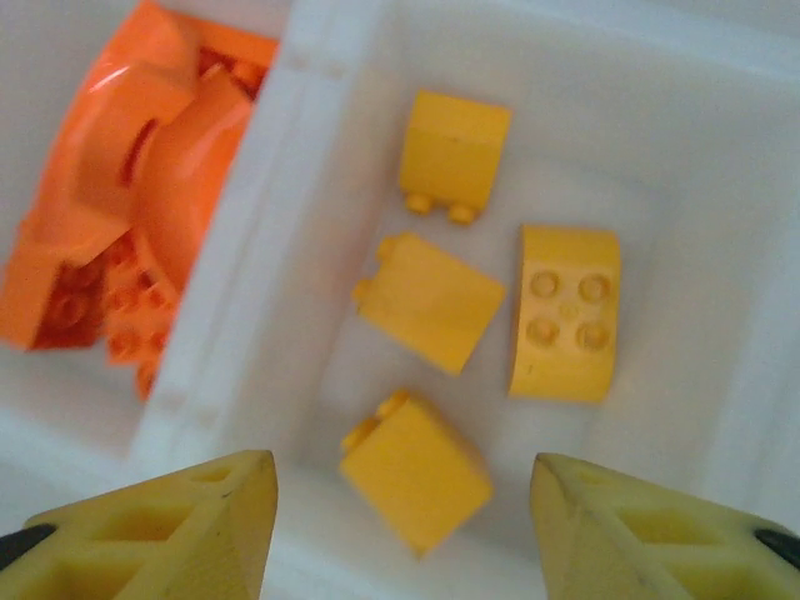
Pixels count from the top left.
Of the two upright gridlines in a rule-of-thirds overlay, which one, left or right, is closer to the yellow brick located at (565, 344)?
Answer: Right.
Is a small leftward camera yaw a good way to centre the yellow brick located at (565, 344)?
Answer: No.
